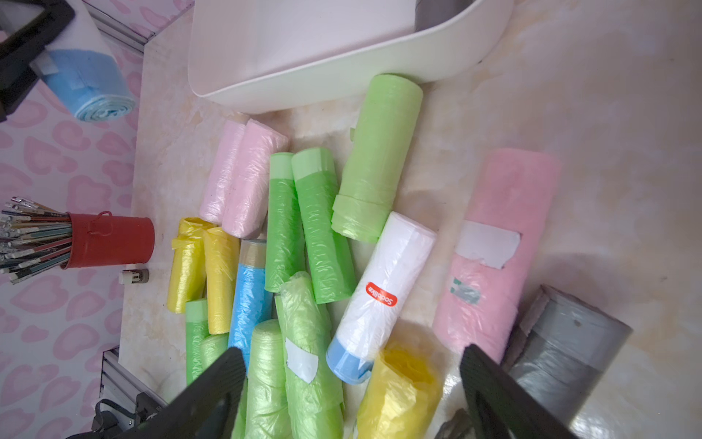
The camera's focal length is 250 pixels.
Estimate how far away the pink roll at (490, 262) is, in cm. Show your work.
Physical span ≈ 12.4 cm
Edge pixels: (464, 348), (526, 151)
Span in pixels = √((526 - 464)² + (348 - 151)²) = 207 px
Depth = focal length × physical span / span in pixels = 250 × 12.4 / 207 = 15.0 cm
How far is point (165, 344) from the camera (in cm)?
46.0
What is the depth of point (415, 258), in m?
0.198
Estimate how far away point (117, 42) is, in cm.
60.2
